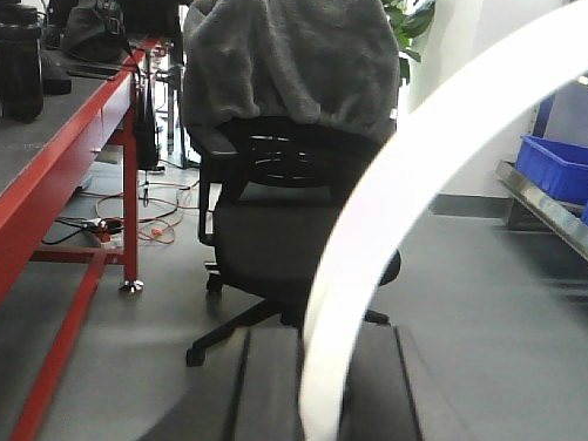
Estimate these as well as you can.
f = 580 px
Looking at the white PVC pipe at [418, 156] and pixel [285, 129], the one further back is pixel [285, 129].
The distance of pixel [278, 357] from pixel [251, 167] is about 1.68 m.
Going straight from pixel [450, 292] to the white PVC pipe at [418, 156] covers 2.19 m.
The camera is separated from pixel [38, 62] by 1.11 m.
